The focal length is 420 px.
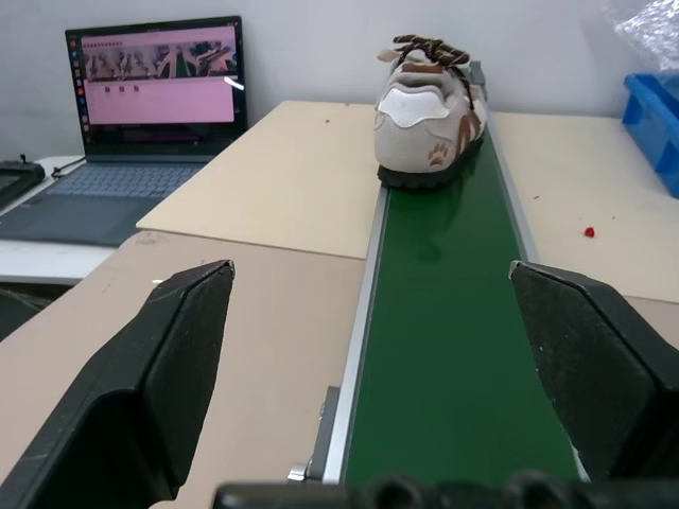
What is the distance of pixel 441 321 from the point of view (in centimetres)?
19.7

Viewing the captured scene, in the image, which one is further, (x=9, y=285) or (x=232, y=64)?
(x=232, y=64)

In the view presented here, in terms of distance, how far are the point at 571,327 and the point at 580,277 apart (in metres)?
0.010

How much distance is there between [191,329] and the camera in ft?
0.246

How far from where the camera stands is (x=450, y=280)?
0.222m

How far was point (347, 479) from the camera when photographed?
0.139 metres

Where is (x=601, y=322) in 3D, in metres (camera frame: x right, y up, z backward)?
(0.045, -0.012, -0.070)

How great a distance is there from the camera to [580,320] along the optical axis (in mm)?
76

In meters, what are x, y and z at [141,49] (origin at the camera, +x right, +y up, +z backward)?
(-0.323, 0.334, -0.679)

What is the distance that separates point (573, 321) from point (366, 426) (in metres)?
0.099

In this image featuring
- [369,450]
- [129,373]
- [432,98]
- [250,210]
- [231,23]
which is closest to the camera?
[129,373]

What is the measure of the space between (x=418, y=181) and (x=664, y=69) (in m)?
0.405

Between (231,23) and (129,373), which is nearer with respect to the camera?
(129,373)

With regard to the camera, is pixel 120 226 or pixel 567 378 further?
pixel 120 226

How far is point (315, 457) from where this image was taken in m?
0.147

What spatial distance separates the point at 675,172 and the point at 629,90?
0.533 ft

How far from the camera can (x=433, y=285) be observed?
0.219m

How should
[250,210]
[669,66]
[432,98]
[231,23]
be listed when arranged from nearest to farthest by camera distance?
[432,98], [250,210], [669,66], [231,23]

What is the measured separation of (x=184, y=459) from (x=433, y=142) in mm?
254

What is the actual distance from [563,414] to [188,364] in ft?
0.236

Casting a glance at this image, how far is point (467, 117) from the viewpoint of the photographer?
11.55 inches

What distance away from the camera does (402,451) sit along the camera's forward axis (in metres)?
0.147

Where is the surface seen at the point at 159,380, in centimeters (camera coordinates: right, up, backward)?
(-2.7, -1.9, -6.3)
